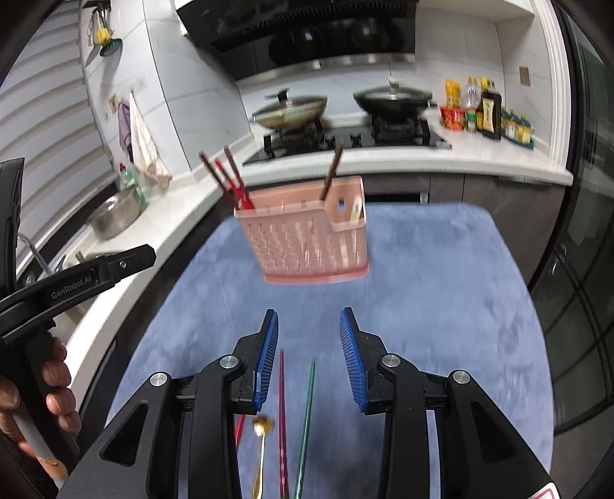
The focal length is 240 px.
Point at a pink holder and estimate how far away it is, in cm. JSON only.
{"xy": [303, 240], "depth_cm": 34.0}
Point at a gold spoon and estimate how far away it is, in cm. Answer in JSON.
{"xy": [263, 425], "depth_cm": 22.7}
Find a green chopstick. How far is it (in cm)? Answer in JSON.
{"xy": [310, 394], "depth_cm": 25.9}
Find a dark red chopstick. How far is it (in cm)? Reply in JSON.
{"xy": [282, 423], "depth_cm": 23.3}
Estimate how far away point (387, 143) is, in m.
0.71
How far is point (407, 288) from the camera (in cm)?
34.4
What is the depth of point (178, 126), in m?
0.67
